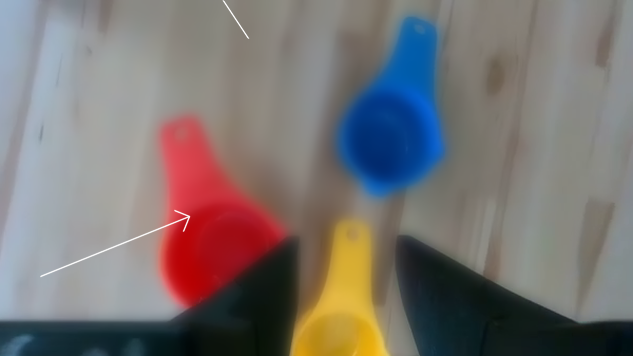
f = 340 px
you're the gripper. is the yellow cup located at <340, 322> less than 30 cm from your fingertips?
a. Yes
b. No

a

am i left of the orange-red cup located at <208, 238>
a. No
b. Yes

a

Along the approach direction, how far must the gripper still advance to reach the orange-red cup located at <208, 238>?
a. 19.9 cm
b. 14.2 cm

b

